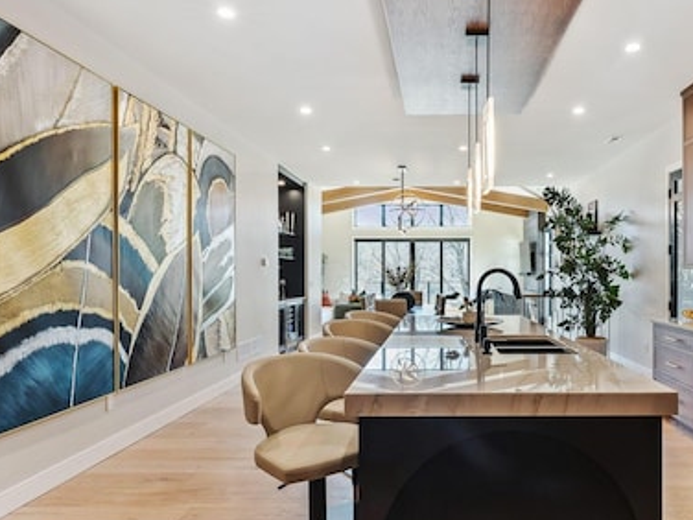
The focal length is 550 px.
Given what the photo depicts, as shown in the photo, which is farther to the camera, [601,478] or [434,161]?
[434,161]

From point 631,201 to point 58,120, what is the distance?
6.06 metres

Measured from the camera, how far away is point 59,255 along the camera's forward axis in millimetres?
3395

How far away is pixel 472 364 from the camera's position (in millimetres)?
1966

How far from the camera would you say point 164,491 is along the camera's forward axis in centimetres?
333

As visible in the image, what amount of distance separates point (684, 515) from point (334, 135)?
16.4 feet

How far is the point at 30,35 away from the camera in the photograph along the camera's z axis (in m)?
3.22

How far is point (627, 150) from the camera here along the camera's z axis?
6492 millimetres

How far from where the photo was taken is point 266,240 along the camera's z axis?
23.5 ft

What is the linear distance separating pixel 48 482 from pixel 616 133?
5832 millimetres

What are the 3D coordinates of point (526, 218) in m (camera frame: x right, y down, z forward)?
(4.52, -1.04, 13.26)

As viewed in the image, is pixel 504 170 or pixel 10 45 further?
pixel 504 170

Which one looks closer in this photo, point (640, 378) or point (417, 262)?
point (640, 378)

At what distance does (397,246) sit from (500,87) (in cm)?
1092

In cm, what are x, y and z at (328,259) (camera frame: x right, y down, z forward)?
(-39, -2, 1535)

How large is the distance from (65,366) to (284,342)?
16.3ft

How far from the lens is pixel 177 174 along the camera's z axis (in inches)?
190

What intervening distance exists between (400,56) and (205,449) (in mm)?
3034

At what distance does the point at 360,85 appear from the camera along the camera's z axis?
4.60 meters

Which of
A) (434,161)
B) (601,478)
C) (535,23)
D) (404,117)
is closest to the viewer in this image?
(601,478)

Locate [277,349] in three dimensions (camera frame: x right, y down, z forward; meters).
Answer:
(-0.90, 1.24, 7.81)

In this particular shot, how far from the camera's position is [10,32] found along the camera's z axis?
308cm

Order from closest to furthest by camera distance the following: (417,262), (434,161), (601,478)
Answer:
1. (601,478)
2. (434,161)
3. (417,262)
